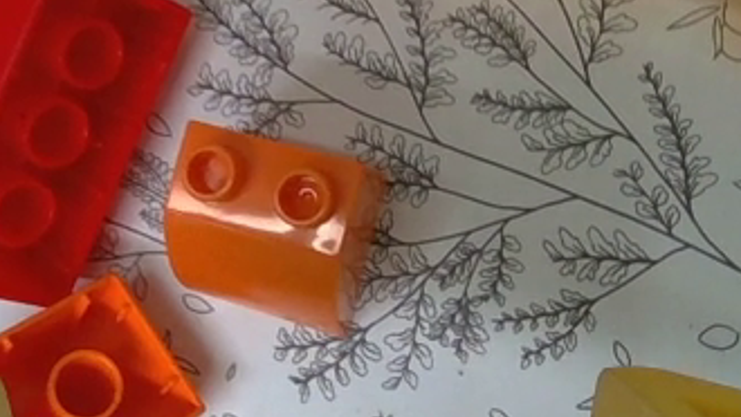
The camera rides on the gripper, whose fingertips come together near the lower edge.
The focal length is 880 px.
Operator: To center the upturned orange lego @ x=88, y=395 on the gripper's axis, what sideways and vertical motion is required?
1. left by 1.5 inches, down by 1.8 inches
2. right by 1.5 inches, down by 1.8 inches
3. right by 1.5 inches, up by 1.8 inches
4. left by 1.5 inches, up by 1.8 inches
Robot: 1. left by 1.5 inches, down by 1.8 inches
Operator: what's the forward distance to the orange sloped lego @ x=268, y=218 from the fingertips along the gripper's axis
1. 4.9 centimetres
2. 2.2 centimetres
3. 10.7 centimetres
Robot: 1. 4.9 centimetres
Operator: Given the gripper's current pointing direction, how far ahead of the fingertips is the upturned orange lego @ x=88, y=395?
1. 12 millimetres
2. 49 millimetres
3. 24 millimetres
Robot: 2. 49 millimetres
